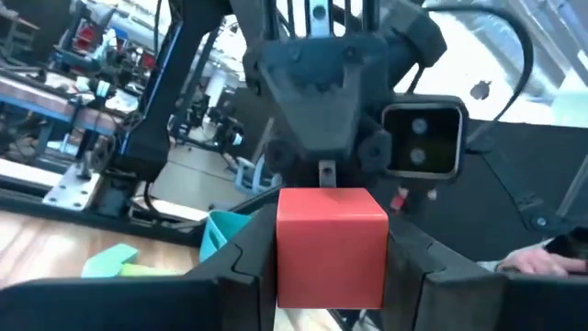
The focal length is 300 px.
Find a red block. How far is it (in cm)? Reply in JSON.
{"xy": [332, 244], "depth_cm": 8.1}
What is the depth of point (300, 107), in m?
0.129
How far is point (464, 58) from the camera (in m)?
3.460
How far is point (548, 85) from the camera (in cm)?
293.2
